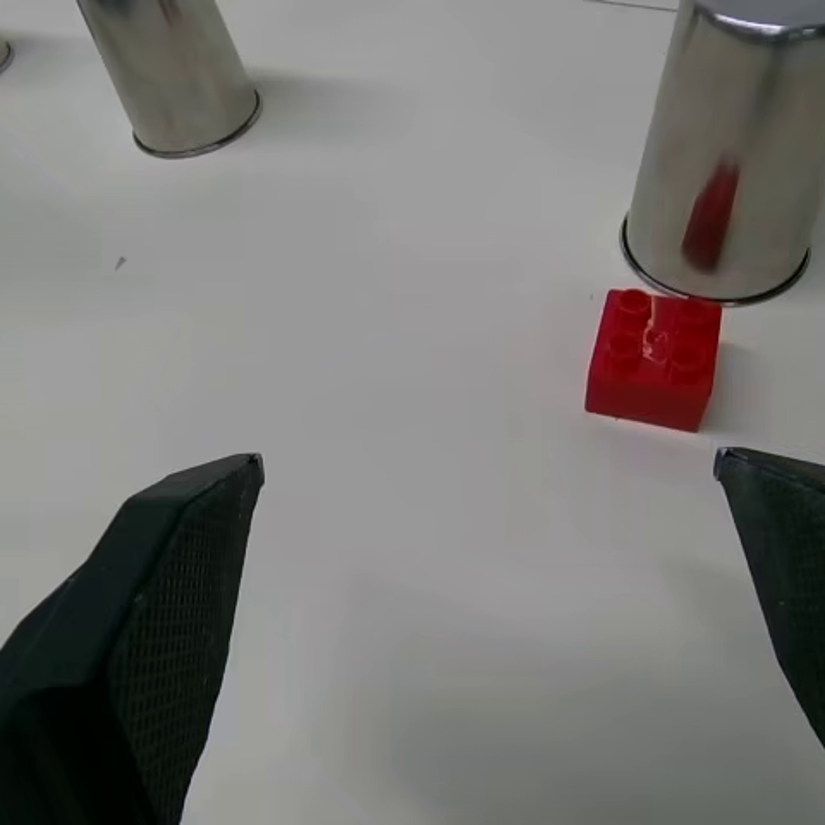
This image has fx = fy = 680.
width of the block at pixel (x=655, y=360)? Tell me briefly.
Edge to edge, the block at pixel (x=655, y=360) spans 3.1 cm.
